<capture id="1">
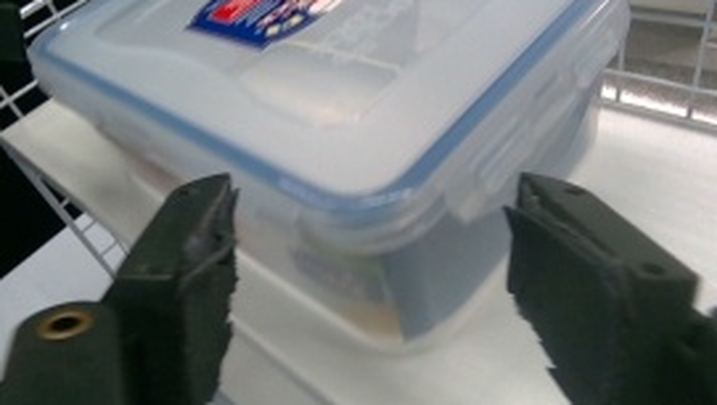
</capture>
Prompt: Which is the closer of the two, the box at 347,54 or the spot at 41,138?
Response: the box at 347,54

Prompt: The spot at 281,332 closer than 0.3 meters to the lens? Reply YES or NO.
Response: YES

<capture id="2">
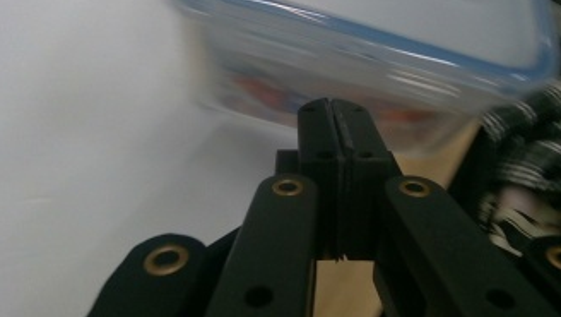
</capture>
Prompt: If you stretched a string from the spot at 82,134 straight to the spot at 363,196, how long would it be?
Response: 0.11 meters

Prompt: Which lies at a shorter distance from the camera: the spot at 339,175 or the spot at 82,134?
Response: the spot at 339,175

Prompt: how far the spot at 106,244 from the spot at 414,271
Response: 0.11 meters

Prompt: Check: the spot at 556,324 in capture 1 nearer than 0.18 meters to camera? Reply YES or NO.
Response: YES

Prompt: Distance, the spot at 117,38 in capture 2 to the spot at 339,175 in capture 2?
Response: 0.13 meters

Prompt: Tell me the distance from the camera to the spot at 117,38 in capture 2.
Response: 0.17 meters

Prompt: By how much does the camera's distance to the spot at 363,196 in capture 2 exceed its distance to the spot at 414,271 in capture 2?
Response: 0.02 meters

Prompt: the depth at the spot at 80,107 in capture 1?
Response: 0.20 meters

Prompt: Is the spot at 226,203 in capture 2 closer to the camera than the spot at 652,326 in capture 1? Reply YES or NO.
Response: NO

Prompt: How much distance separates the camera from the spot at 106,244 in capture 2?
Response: 0.13 meters

